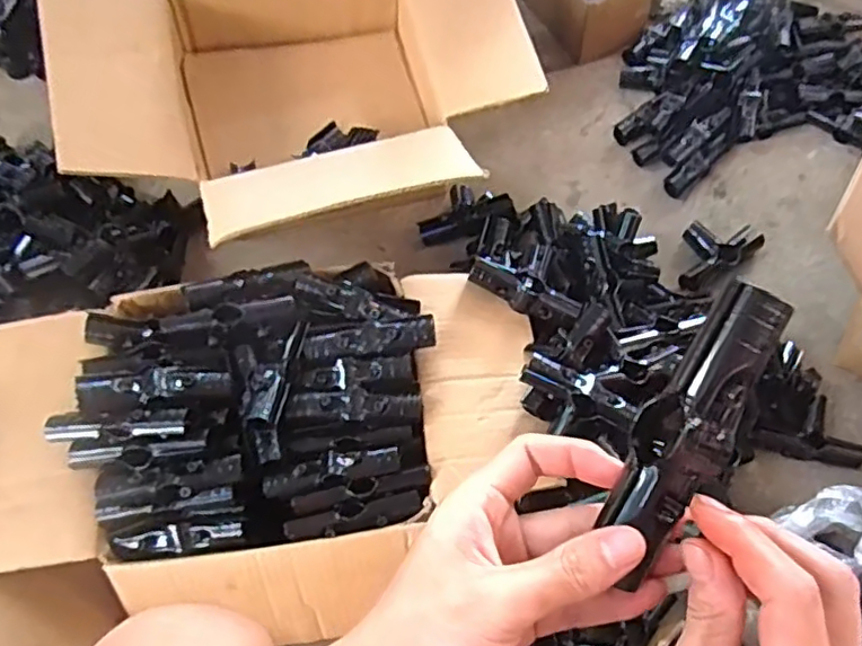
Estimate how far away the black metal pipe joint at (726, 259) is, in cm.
93.5
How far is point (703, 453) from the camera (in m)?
0.256
